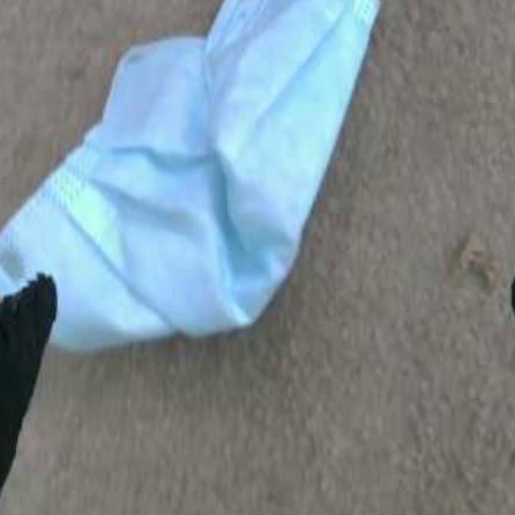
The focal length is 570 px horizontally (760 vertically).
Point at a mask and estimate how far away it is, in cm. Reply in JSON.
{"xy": [194, 216], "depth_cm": 16.8}
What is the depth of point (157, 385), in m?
0.190
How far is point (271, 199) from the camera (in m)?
0.160
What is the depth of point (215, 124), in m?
0.164
